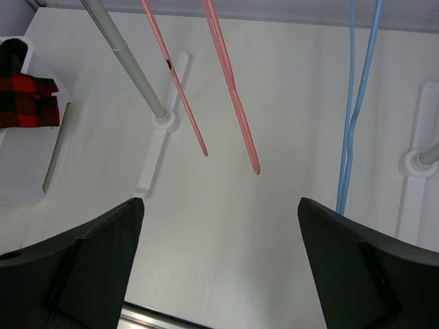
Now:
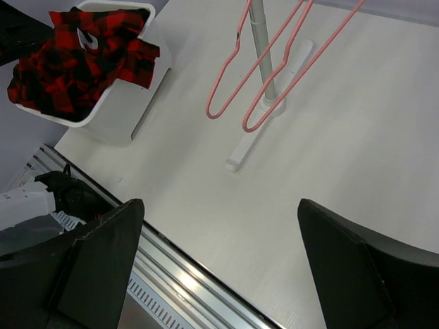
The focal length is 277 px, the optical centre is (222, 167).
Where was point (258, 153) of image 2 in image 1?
[165, 173]
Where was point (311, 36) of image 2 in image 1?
[184, 48]
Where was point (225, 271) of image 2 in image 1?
[166, 302]
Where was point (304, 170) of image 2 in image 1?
[213, 176]
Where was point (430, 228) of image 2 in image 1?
[329, 195]
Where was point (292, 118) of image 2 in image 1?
[188, 130]
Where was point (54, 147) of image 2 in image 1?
out of view
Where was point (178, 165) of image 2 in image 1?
[85, 210]
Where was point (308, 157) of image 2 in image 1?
[213, 163]
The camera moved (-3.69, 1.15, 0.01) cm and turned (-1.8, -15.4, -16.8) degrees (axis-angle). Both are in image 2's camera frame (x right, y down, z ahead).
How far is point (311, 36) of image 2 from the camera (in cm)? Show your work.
Match in image 1: (184, 48)
Lens distortion: small
Corrected for the turn = (184, 48) rotated by (1.8, 15.4, 16.8) degrees = (296, 41)
Parallax in x = 296 - 311 = -15 px
Pixels from centre = 296 - 222 = 74 px
Depth = (focal length · move right - pixels from centre · move ahead) / parallax = (277 · (-3.69) - 74 · 0.01) / (-15) = (-1022.13 - 0.74) / (-15) = -1022.87 / (-15) = 68.2 cm
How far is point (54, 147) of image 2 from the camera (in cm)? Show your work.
Match in image 1: out of view, so can't triangulate
Estimated depth ≈ 81.4 cm
